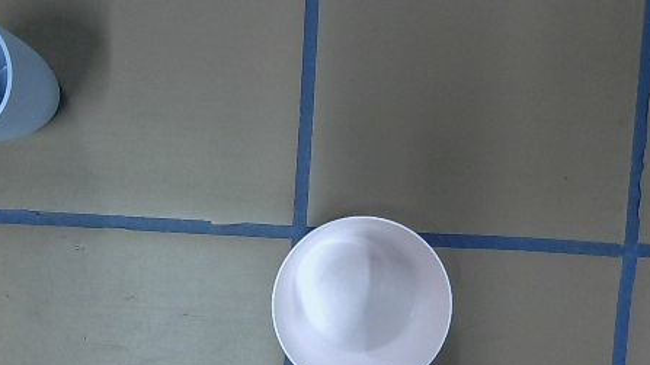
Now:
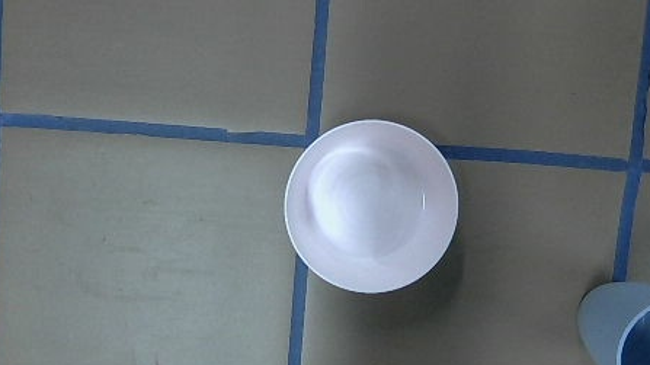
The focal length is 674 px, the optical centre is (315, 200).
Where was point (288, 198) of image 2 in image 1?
[276, 294]
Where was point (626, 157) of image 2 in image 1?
[621, 242]
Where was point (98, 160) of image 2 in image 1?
[77, 255]
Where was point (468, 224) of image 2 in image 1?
[462, 313]
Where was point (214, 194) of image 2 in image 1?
[199, 288]
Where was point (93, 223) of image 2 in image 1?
[73, 320]
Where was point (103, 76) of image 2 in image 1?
[82, 169]
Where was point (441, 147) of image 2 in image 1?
[431, 237]
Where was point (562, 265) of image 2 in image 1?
[559, 354]
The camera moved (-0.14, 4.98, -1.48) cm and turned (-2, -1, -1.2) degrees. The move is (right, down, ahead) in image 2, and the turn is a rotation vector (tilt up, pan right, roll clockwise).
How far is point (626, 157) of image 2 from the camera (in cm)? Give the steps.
Match in image 1: (621, 242)
Lens distortion: small
Corrected for the turn = (621, 242) rotated by (2, 1, 1.2) degrees = (634, 225)
Disparity in y = 225 - 157 = 68 px
Pixels from centre = 225 - 200 = 25 px
Depth = (focal length × move down - pixels from centre × move ahead) / disparity = (674 × 4.98 - 25 × (-1.48)) / 68 = (3356.52 - (-37)) / 68 = 3393.52 / 68 = 49.9 cm
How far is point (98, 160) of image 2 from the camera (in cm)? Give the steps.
Match in image 1: (77, 255)
Lens distortion: small
Corrected for the turn = (77, 255) rotated by (2, 1, 1.2) degrees = (90, 226)
Disparity in y = 226 - 160 = 66 px
Pixels from centre = 226 - 200 = 26 px
Depth = (focal length × move down - pixels from centre × move ahead) / disparity = (674 × 4.98 - 26 × (-1.48)) / 66 = (3356.52 - (-38.48)) / 66 = 3395 / 66 = 51.4 cm
